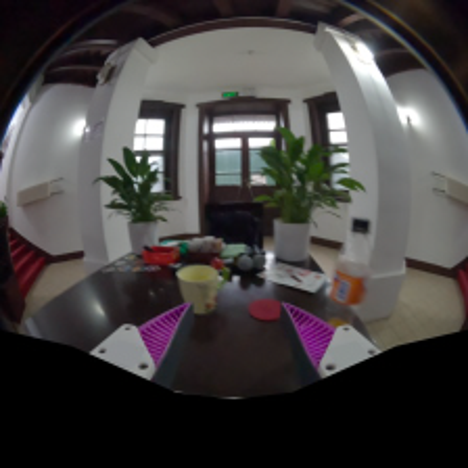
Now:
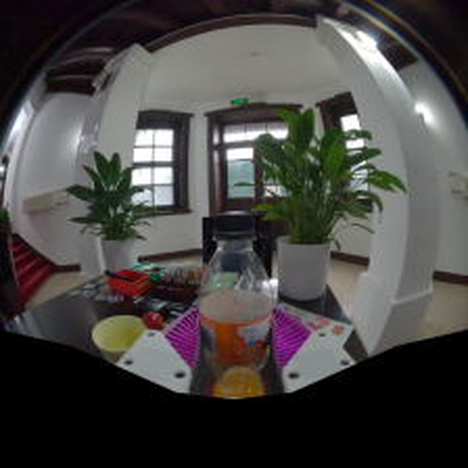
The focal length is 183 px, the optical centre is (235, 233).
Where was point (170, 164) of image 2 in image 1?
[161, 152]
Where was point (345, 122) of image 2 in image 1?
[331, 118]
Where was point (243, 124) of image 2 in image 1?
[231, 115]
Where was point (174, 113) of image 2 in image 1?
[166, 103]
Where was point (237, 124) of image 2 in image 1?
[225, 115]
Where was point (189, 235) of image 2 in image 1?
[178, 220]
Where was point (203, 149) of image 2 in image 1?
[194, 139]
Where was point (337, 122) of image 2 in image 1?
[323, 118]
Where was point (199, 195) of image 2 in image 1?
[188, 182]
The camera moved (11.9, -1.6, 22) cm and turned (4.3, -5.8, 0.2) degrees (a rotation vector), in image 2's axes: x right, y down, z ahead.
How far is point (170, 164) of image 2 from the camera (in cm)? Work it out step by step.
In image 1: (161, 152)
Lens distortion: too large to triangulate
Depth by eye ≈ 332.7 cm
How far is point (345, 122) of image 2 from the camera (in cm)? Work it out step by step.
In image 1: (331, 118)
Lens distortion: too large to triangulate
Depth by eye ≈ 240.0 cm
